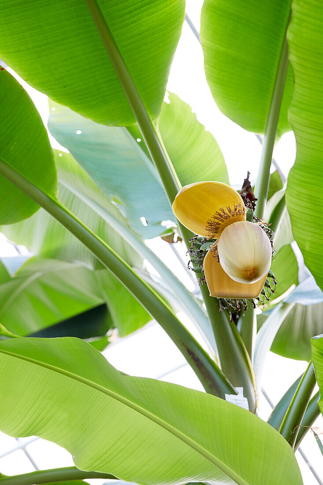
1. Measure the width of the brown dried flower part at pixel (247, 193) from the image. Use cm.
I'd estimate 2.6 cm.
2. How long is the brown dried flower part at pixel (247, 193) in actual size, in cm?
Looks like 7.6 cm.
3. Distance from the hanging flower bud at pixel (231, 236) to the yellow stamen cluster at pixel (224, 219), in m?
Around 0.058 m.
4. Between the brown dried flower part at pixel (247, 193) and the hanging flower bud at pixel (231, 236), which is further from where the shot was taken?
The farther one is the brown dried flower part.
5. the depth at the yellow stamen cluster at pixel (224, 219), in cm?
108.1 cm from the camera.
